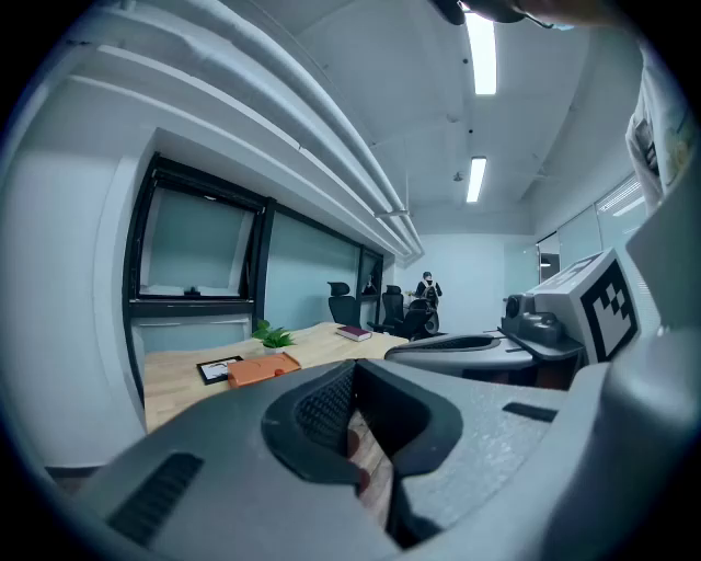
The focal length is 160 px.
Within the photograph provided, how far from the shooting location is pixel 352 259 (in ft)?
8.431

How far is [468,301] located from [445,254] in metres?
1.234

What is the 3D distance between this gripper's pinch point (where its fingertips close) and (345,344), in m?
0.997

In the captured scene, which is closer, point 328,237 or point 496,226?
point 328,237

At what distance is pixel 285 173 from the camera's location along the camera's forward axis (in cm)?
105.9

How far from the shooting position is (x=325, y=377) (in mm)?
83

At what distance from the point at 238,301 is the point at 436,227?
428.8 cm

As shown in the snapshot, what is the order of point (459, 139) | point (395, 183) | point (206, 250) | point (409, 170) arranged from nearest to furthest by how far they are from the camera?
point (206, 250) < point (459, 139) < point (409, 170) < point (395, 183)

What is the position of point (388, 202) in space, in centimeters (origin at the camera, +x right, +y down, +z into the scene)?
(38.2, -82.8, 164.5)

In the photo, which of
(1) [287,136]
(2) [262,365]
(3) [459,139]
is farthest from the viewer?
(3) [459,139]

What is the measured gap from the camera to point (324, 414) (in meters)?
0.068

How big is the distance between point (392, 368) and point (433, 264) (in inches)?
164.44

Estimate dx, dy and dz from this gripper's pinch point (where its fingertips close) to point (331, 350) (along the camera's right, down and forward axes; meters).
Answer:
(-0.131, 0.359, 0.819)

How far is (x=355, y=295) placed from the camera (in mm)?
2704

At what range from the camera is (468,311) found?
331.7 centimetres

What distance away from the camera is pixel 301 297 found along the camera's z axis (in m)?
1.744

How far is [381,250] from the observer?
3060 millimetres

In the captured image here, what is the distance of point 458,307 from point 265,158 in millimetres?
4202

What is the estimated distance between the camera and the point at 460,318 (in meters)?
3.366

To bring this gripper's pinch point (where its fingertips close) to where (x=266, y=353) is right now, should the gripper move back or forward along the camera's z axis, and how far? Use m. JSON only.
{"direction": "forward", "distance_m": 0.538}

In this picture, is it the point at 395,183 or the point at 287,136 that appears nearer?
the point at 287,136

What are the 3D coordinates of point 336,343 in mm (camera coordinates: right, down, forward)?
(-101, 417, 1045)

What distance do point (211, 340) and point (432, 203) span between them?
15.101ft

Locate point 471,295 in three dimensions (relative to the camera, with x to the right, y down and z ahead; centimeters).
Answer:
(273.5, 35.0, 332.6)

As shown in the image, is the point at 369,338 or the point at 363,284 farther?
the point at 363,284

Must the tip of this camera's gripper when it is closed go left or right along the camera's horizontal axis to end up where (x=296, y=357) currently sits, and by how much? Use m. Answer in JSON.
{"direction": "left", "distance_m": 0.295}

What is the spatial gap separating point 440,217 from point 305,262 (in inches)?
145.29
